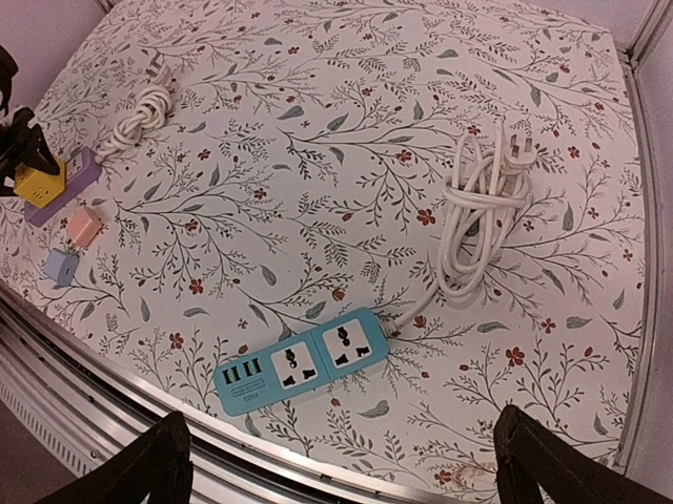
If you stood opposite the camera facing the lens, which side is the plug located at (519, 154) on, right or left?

left

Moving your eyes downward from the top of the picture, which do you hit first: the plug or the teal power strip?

the plug

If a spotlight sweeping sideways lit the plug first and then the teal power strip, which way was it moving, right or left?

left

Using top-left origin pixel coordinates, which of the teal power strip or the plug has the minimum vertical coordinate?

the plug

